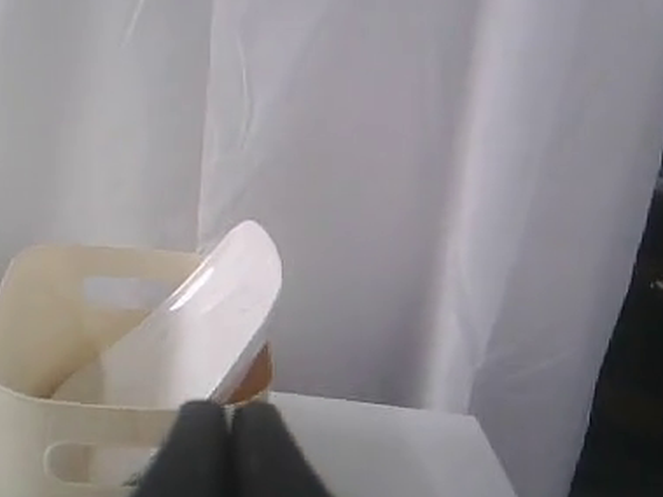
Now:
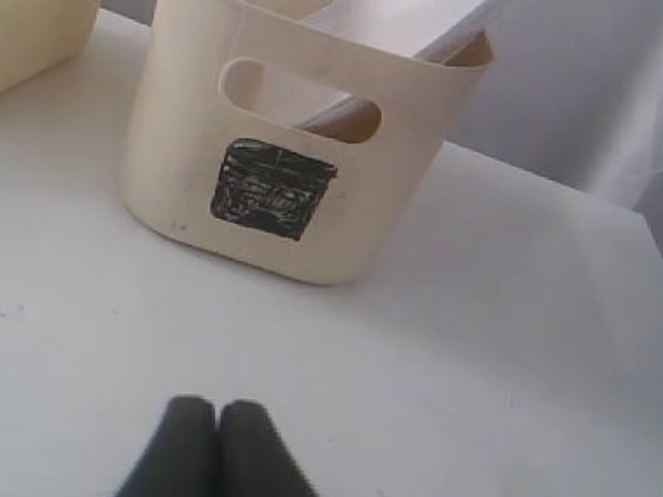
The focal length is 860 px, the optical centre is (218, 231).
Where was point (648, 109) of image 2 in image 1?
[450, 317]
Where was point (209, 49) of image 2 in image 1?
[29, 443]
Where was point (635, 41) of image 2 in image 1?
[421, 265]
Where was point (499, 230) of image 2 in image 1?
[347, 478]
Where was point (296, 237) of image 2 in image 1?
out of view
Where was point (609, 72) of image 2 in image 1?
[409, 294]
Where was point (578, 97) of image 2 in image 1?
[391, 319]
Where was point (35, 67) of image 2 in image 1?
out of view
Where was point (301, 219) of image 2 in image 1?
out of view
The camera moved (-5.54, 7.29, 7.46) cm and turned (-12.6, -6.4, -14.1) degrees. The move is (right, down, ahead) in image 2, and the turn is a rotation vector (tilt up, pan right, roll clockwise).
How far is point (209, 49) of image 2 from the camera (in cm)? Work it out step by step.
In image 1: (29, 443)
Lens distortion: small
Without the rotation = (29, 443) rotated by (12.6, 6.4, 14.1) degrees = (109, 211)
Shift in y = 211 − 49 = 162 px
Pixels from centre = 211 − 231 = -20 px
Depth = (focal length × move down − pixels from centre × move ahead) ÷ shift = (860 × 7.29 − (-20) × 7.46) ÷ 162 = (6269.4 − (-149.2)) ÷ 162 = 6418.6 ÷ 162 = 39.6 cm
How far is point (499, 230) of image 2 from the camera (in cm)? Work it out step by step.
In image 1: (347, 478)
Lens distortion: small
Without the rotation = (347, 478) rotated by (12.6, 6.4, 14.1) degrees = (399, 322)
Shift in x = 399 − 499 = -100 px
Pixels from centre = 399 − 218 = 181 px
Depth = (focal length × move right − pixels from centre × move ahead) ÷ shift = (860 × (-5.54) − 181 × 7.46) ÷ (-100) = (-4764.4 − 1350.26) ÷ (-100) = -6114.66 ÷ (-100) = 61.1 cm
